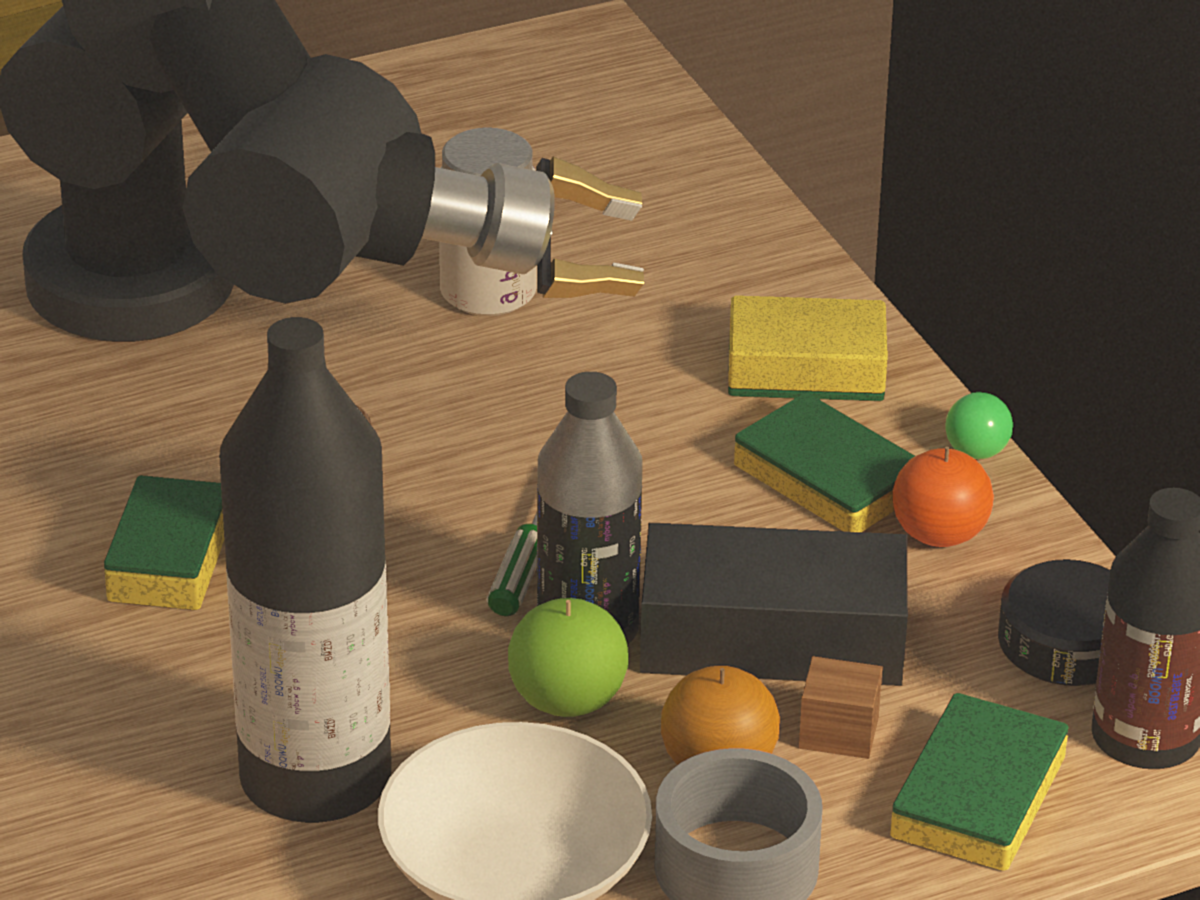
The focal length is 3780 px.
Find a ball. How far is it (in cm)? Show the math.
Position in the image: (979, 425)
Edges: (949, 410), (1008, 438)
Span in pixels = sqrt((1008 - 949)^2 + (438 - 410)^2) = 65 px
True span ≈ 4.2 cm
Depth = focal length * true span / span in pixels = 3780 * 4.2 / 65 = 244.2 cm
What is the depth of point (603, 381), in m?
2.189
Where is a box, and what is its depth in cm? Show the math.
Position in the image: (772, 600)
Edges: (642, 597), (907, 610)
Span in pixels = sqrt((907 - 642)^2 + (610 - 597)^2) = 265 px
True span ≈ 15.6 cm
Depth = focal length * true span / span in pixels = 3780 * 15.6 / 265 = 222.5 cm
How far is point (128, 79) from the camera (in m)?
2.391
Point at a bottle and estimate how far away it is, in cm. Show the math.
Position in the image: (591, 505)
Edges: (537, 506), (641, 508)
Span in pixels = sqrt((641 - 537)^2 + (508 - 506)^2) = 104 px
True span ≈ 6.1 cm
Depth = focal length * true span / span in pixels = 3780 * 6.1 / 104 = 221.7 cm
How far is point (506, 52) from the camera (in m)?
2.819
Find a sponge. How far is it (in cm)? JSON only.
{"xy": [166, 543], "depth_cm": 230.1}
